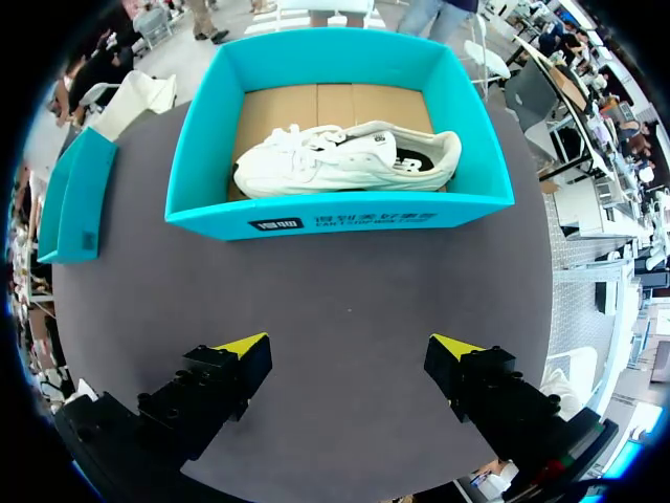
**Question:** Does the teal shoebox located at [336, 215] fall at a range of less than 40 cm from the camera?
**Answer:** Yes

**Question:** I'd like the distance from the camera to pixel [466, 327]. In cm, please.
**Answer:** Roughly 32.4 cm

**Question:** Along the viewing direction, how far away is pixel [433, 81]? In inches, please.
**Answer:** Roughly 11.4 in

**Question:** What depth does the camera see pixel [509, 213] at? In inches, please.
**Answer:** Roughly 13.8 in

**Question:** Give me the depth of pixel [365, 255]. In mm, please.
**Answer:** Roughly 314 mm

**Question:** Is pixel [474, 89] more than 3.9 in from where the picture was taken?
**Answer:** Yes

